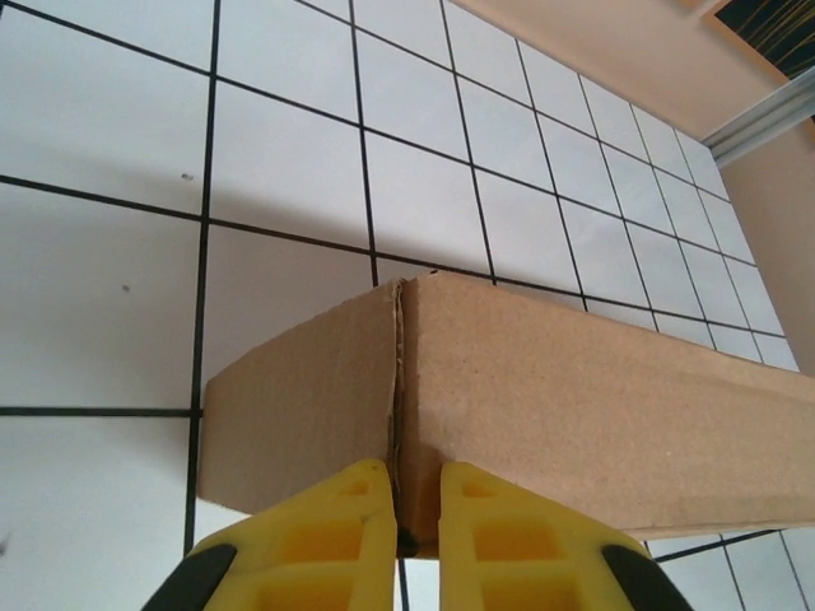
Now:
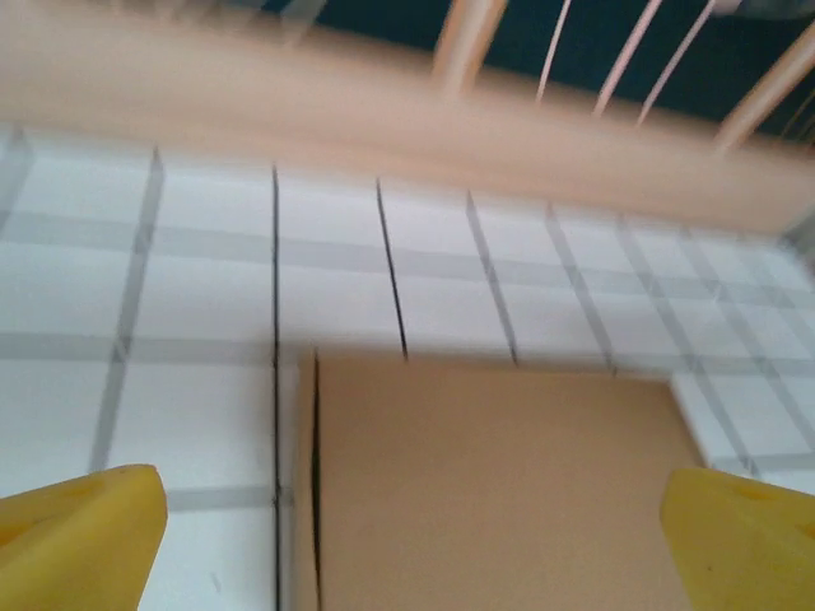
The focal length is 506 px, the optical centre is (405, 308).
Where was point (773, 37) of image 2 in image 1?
out of view
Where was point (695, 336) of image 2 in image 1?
[624, 201]
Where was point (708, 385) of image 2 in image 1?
[628, 244]
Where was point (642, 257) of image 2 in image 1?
[589, 120]
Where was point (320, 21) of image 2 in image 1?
out of view
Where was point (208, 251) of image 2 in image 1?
out of view
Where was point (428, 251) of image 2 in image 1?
[389, 41]
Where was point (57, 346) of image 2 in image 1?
out of view
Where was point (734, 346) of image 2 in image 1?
[652, 219]
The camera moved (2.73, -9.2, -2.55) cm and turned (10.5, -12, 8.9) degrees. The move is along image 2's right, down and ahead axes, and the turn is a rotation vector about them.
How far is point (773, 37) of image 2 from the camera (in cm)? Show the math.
In image 1: out of view, so can't triangulate
Depth by eye ≈ 48.3 cm
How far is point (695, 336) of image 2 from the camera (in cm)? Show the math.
In image 1: (624, 201)
Lens distortion: small
Corrected for the turn = (624, 201) rotated by (-10.5, 12, -8.9) degrees = (740, 244)
Shift in y = 244 − 336 = -92 px
Pixels from centre = 244 − 308 = -64 px
Depth = (focal length × move down − pixels from centre × move ahead) ÷ shift = (506 × (-9.2) − (-64) × (-2.55)) ÷ (-92) = (-4655.2 − 163.2) ÷ (-92) = -4818.4 ÷ (-92) = 52.4 cm
